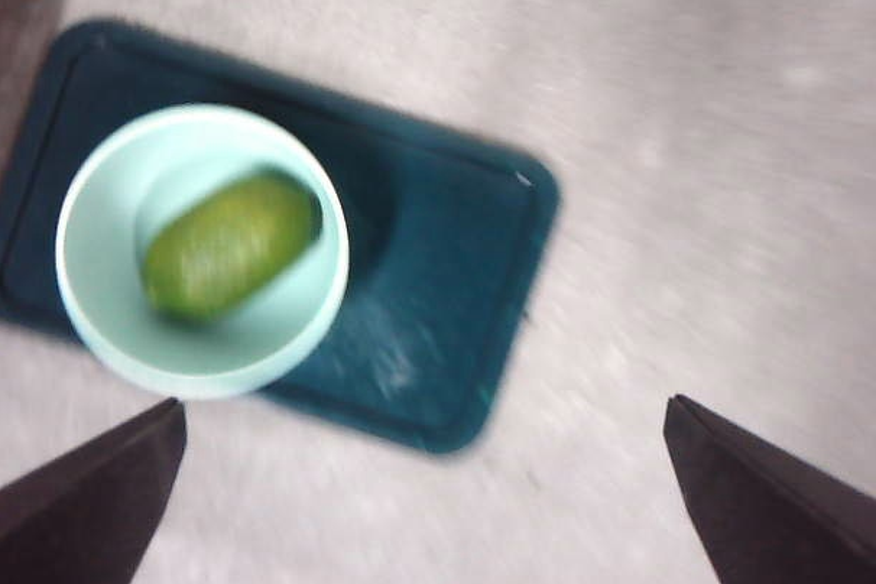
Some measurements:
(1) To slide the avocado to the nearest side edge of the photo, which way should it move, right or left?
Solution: Left
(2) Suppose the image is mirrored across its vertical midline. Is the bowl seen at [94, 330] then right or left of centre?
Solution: Right
